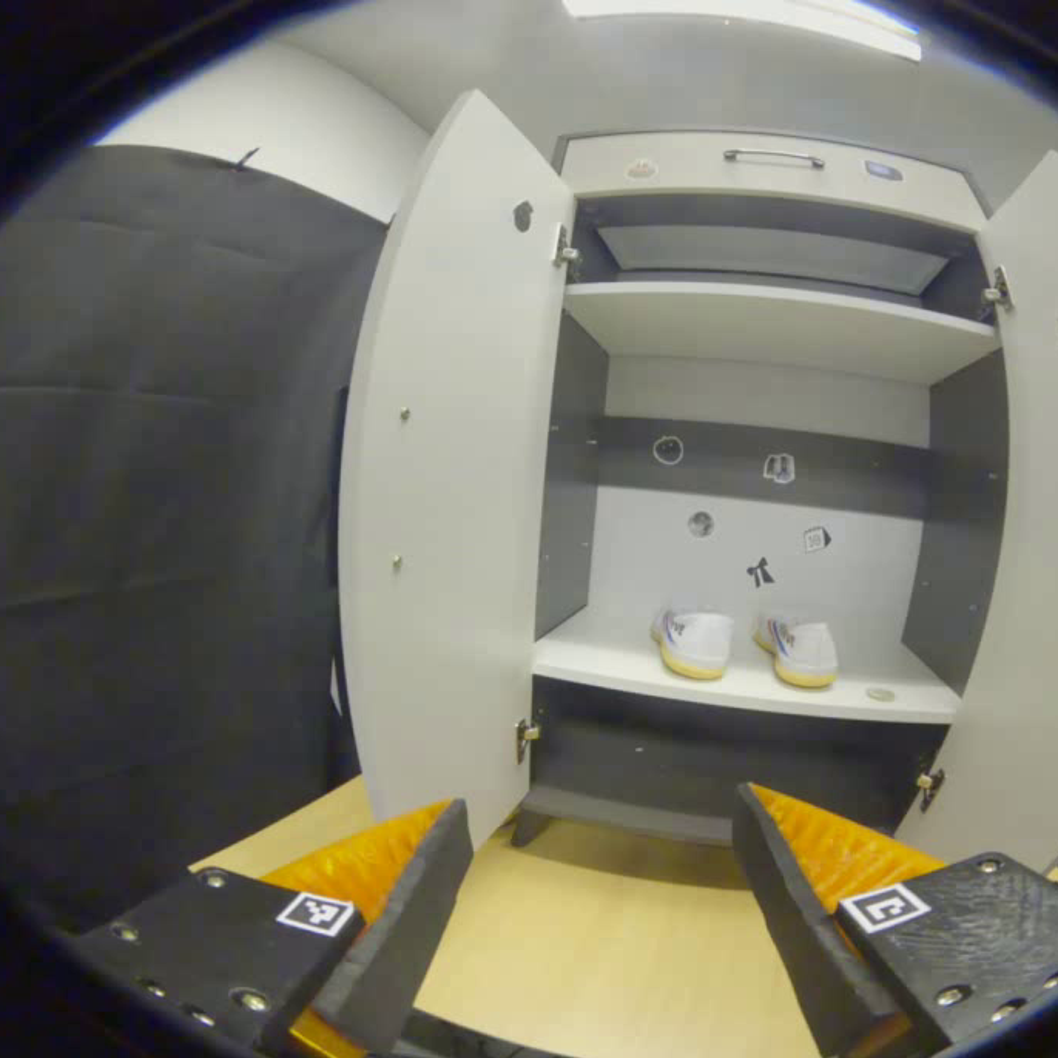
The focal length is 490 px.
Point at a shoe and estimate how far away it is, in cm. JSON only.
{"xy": [691, 634], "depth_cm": 55.1}
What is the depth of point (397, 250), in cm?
23.4
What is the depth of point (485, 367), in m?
0.368
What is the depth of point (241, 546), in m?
0.840
